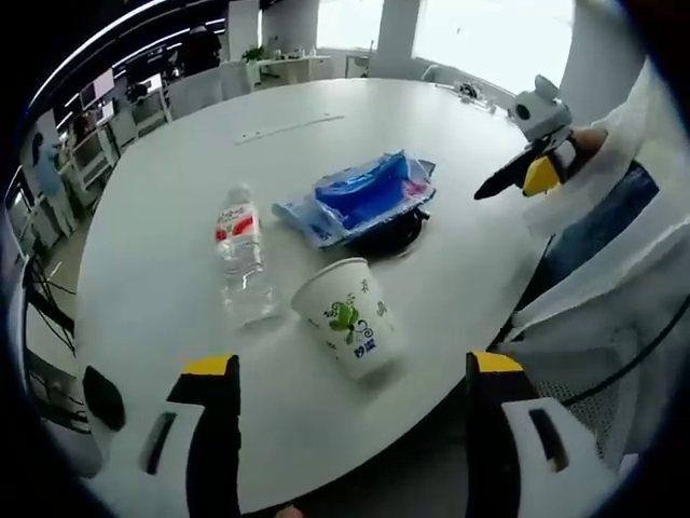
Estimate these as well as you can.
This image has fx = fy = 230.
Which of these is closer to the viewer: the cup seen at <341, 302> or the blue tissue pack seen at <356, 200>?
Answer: The cup
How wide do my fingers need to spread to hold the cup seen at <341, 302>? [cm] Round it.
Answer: 6 centimeters
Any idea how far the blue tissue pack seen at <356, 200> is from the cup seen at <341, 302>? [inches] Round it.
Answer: 5 inches
